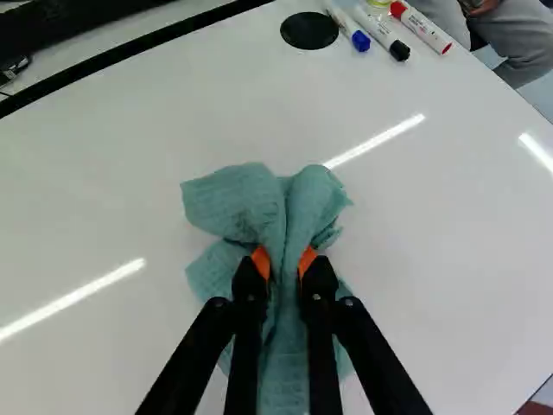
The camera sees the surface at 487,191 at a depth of 23.1 centimetres.
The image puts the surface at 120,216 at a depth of 22.5 centimetres.
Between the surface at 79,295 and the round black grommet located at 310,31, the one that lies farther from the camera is the round black grommet located at 310,31.
